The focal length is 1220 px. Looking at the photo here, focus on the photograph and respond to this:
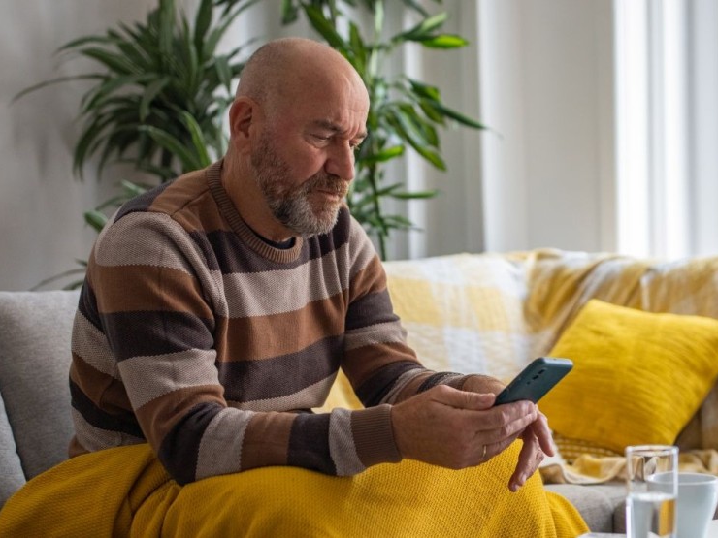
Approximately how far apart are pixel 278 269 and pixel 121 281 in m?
0.25

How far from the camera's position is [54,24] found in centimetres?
284

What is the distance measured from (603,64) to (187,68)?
1.14 m

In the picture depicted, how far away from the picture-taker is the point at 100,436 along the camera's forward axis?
1.63 metres

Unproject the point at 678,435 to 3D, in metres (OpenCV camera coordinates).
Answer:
(0.65, 0.34, 2.46)

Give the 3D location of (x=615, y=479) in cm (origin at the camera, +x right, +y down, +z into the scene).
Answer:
(48, 39, 226)

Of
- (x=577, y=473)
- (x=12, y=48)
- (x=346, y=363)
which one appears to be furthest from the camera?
(x=12, y=48)

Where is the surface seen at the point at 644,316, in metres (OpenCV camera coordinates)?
(0.60, 0.10, 2.51)

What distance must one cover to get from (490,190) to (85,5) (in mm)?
1165

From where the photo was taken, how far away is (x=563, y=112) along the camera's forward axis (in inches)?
132

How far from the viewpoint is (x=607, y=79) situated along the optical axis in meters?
3.23

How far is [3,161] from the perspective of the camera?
2.71 metres

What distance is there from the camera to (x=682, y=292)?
8.52ft

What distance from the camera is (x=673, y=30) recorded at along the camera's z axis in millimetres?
3302

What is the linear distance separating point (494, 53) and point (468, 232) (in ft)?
1.67

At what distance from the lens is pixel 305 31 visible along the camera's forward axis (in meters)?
3.36

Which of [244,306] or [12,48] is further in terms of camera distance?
[12,48]

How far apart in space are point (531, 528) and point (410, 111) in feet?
5.24

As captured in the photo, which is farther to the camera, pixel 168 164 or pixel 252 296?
pixel 168 164

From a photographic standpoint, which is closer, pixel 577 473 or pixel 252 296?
pixel 252 296

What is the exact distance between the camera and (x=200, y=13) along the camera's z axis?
9.12 feet

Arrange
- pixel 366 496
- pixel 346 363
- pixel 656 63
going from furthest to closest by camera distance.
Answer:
1. pixel 656 63
2. pixel 346 363
3. pixel 366 496

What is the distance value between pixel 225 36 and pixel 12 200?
721 mm
